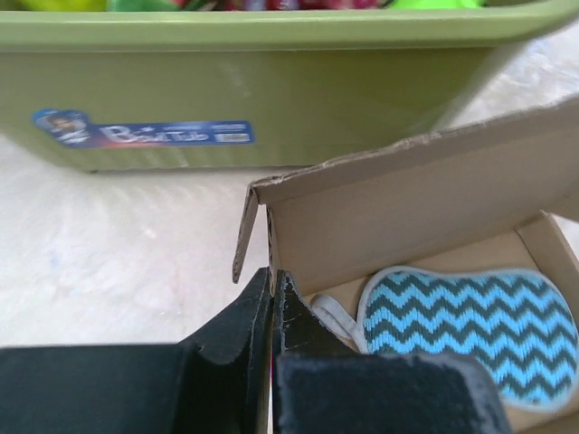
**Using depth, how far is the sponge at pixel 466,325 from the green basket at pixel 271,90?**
19.5 cm

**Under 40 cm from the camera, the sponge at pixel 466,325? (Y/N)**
Y

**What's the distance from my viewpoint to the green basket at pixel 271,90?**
17.1 cm

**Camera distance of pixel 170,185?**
28.5 cm

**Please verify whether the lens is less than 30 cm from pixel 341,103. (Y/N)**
Y

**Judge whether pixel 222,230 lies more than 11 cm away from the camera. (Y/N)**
Y

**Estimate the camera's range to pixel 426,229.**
20.5 cm

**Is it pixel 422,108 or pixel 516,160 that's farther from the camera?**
Pixel 422,108

